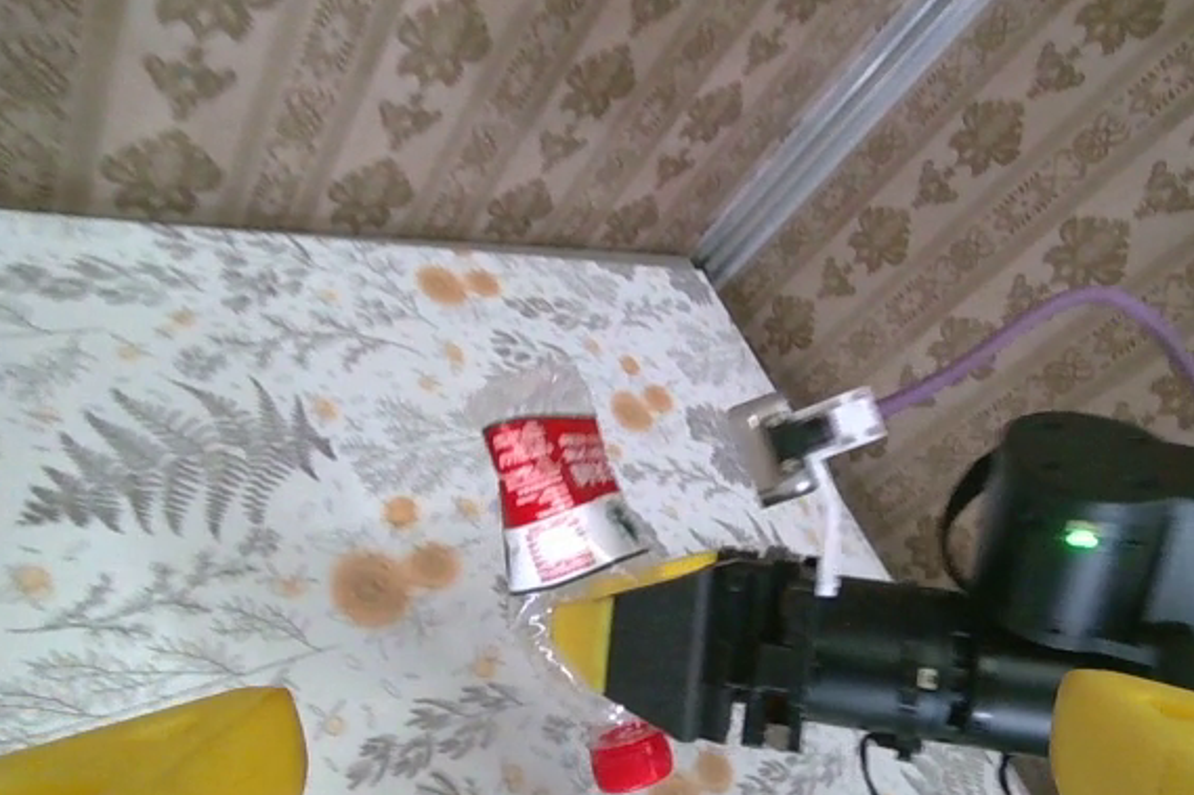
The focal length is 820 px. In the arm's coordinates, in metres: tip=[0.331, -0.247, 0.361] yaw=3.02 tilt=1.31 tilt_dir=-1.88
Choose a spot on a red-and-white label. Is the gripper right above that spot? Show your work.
Red-and-white label: at (567, 519)
Going straight down, the gripper lands: below the picture
Gap right in the picture ≈ 0.055 m
Gap up in the picture ≈ 0.153 m
Picture right, in the arm's axes = (cos(yaw), sin(yaw)) = (cos(3.02), sin(3.02)) = (-0.993, 0.121)
Picture up, in the arm's axes = (-sin(yaw), cos(yaw)) = (-0.121, -0.993)
Move = gap right · picture right + gap up · picture up = 0.055 · (-0.993, 0.121) + 0.153 · (-0.121, -0.993) = (-0.073, -0.145) m
Target = tip + move = (0.331, -0.247) + (-0.073, -0.145) = (0.258, -0.392) m
Distance to move = √((-0.073)² + (-0.145)²) = 0.162 m
Lined up (within 0.02 m)? 0.162 ≥ 0.02, so no
